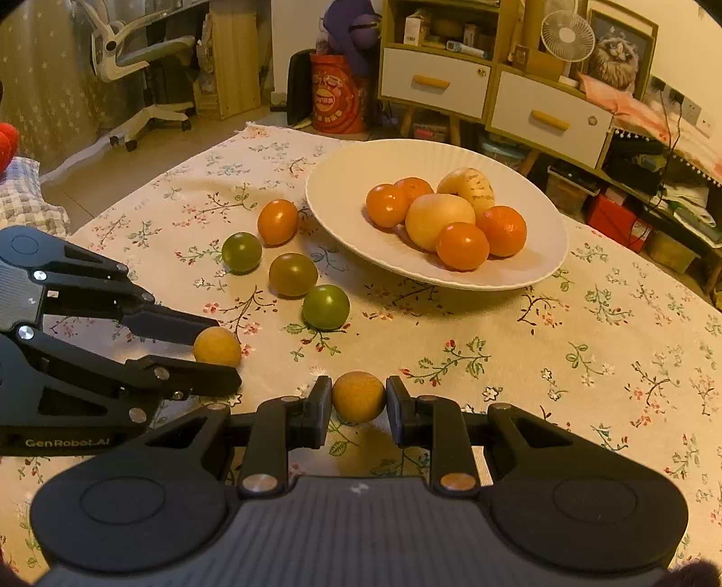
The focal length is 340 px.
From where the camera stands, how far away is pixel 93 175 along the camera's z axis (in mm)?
1122

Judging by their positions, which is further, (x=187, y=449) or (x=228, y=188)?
(x=228, y=188)

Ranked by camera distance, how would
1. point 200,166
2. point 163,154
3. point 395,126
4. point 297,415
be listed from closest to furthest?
1. point 297,415
2. point 200,166
3. point 395,126
4. point 163,154

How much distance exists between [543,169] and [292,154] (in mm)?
980

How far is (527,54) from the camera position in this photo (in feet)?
2.16

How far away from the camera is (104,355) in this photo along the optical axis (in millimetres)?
178

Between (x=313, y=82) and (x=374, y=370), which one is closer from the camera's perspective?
(x=374, y=370)

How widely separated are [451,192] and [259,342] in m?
0.18

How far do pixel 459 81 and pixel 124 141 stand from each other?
1.55 metres

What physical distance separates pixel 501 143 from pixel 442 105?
23.2cm

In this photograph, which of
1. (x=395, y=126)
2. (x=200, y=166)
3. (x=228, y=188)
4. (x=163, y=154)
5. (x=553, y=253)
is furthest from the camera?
(x=163, y=154)

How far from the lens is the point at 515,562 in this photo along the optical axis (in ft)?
0.11

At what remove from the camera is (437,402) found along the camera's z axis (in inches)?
4.06

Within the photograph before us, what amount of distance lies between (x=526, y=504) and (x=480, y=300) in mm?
187

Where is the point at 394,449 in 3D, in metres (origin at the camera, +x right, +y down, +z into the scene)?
(0.018, 0.070, 0.154)

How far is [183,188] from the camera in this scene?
308mm

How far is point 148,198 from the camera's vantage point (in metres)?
0.30

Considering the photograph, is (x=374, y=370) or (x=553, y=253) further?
(x=553, y=253)

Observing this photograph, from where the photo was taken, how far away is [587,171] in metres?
0.82

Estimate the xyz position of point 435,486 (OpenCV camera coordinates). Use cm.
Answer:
(1.4, 3.3, 5.4)

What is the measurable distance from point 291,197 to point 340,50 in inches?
43.01

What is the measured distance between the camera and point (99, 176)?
3.654 ft

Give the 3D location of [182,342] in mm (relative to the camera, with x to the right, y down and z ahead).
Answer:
(-97, 19, 166)
